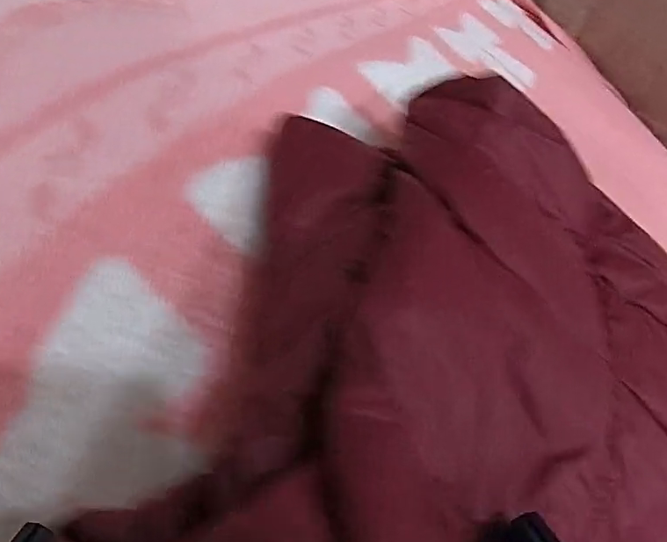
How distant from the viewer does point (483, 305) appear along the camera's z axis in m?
0.142

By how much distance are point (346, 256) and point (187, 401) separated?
61mm

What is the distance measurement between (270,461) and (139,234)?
0.307 ft

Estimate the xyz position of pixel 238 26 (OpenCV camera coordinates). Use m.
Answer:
(-0.048, -0.137, 0.274)

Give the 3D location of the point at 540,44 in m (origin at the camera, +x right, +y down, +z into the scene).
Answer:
(0.218, -0.244, 0.504)

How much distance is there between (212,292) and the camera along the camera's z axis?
0.166 meters

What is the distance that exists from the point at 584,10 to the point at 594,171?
0.286m

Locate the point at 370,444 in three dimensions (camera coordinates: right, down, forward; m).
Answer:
(0.008, 0.035, 0.106)

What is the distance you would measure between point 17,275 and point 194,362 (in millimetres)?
62

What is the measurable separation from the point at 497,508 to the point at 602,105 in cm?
51.5

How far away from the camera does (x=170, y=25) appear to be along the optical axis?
24.9cm

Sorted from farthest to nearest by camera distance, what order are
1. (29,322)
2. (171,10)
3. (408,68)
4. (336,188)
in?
(408,68)
(171,10)
(336,188)
(29,322)

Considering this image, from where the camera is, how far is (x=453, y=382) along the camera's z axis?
124mm

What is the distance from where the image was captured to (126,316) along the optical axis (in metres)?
0.150

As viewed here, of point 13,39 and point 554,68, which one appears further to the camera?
point 554,68

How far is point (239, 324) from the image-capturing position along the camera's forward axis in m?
0.164

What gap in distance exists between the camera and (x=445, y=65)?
0.359 metres

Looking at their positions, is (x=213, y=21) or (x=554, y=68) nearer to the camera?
(x=213, y=21)

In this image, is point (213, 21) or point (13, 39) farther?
point (213, 21)

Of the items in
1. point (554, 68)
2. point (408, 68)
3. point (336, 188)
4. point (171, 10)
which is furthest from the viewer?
point (554, 68)

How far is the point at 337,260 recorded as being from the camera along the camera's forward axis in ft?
0.513

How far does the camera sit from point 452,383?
124mm

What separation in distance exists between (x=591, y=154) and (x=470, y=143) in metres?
0.289
